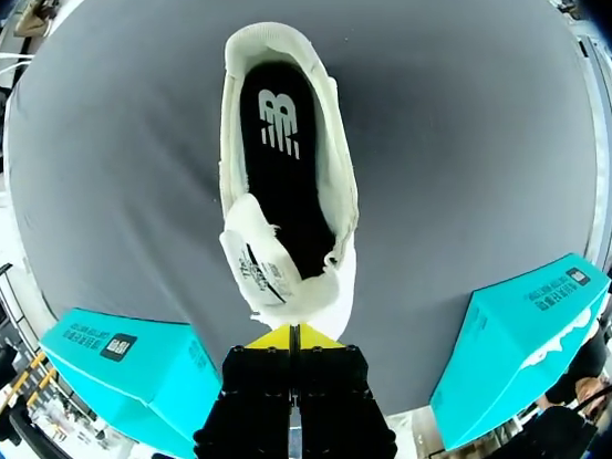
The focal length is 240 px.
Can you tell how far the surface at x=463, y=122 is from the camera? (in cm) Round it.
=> approx. 20 centimetres
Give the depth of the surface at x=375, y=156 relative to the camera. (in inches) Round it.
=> approx. 8 inches
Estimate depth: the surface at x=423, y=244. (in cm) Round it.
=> approx. 24 centimetres
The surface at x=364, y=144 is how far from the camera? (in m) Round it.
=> approx. 0.21 metres
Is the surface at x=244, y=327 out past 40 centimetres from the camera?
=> nope
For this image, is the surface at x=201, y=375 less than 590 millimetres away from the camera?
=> yep
